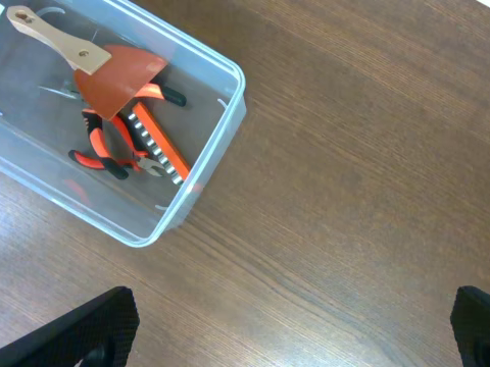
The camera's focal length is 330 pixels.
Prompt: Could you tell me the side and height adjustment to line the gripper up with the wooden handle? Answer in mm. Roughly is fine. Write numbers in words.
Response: Two hundred thirty-two millimetres to the left and forty-seven millimetres up

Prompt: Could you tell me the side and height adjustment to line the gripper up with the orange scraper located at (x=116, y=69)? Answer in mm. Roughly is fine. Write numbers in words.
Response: One hundred ninety-seven millimetres to the left and thirty-three millimetres up

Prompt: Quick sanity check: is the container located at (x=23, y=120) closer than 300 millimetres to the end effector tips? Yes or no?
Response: No

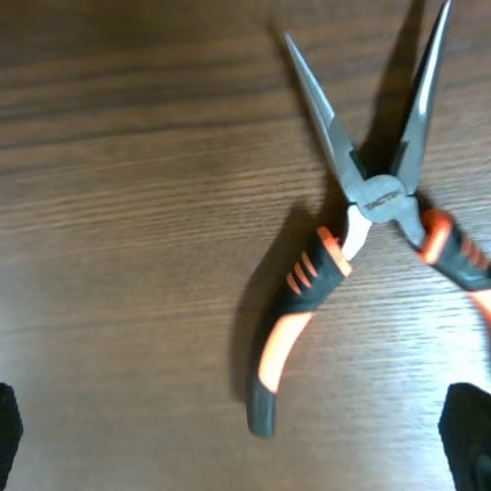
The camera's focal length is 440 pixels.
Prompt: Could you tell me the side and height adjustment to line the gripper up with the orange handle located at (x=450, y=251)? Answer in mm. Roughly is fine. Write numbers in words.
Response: Seventy-five millimetres to the right and eight millimetres up

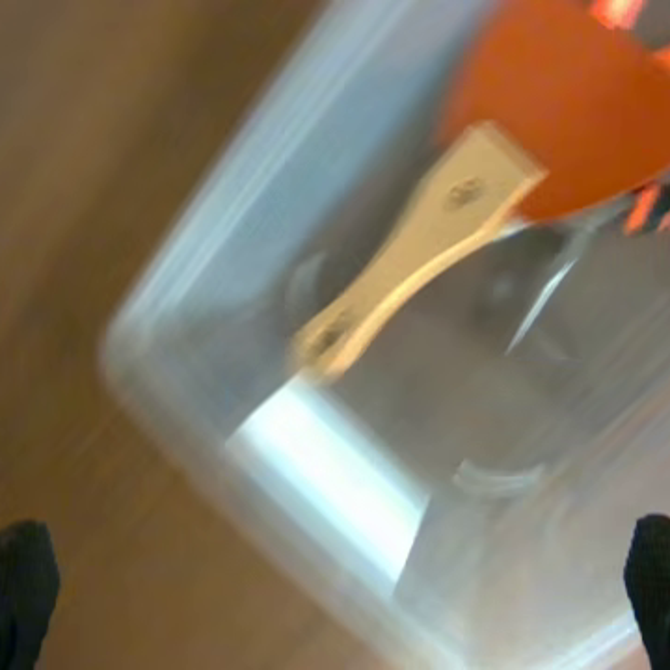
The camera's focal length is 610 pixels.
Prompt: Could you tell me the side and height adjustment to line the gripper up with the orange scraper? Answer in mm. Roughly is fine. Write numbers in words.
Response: Eighty-six millimetres to the right and forty-six millimetres up

